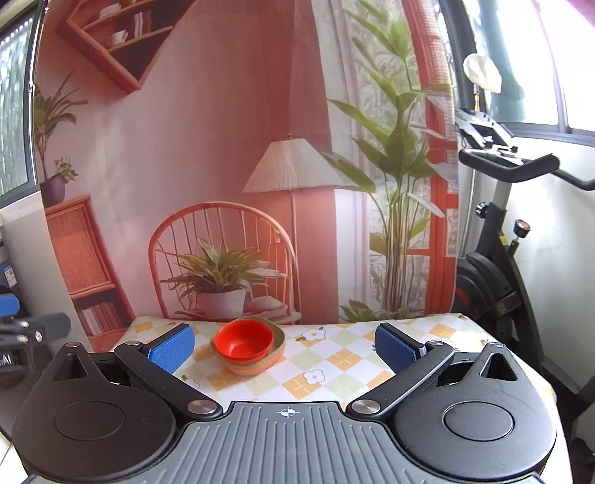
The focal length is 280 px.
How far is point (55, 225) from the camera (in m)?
0.63
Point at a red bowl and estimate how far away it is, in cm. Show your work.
Pixel: (242, 341)
Opposite edges: (213, 342), (273, 342)
Apparent span = 273 - 213 = 60 px
Physical span ~ 12.4 cm
Depth = focal length * physical span / apparent span = 280 * 12.4 / 60 = 57.9 cm
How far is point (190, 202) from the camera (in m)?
0.66
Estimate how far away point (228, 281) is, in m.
0.76
